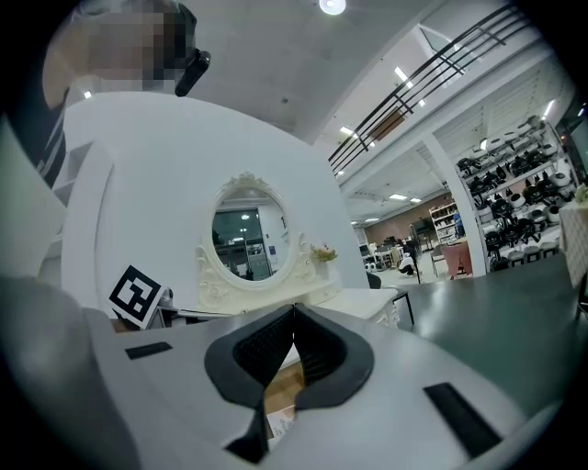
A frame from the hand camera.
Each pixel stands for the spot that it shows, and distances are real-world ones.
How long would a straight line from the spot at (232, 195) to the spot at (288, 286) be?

Estimated: 62.3 centimetres.

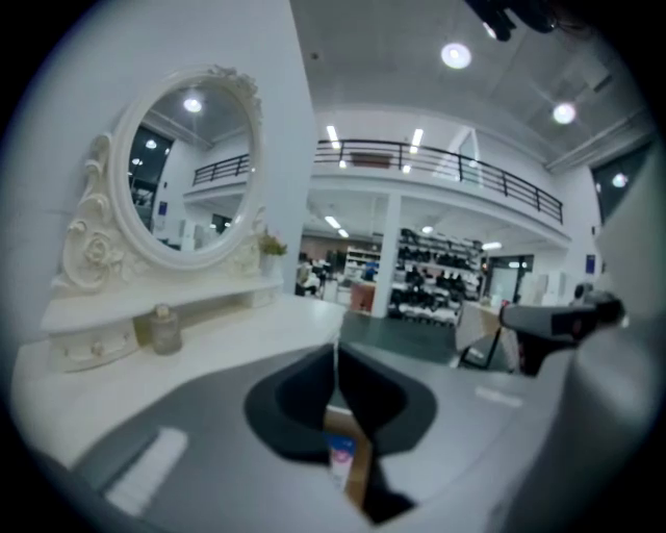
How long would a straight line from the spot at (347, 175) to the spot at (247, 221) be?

Estimated: 272.0 centimetres.

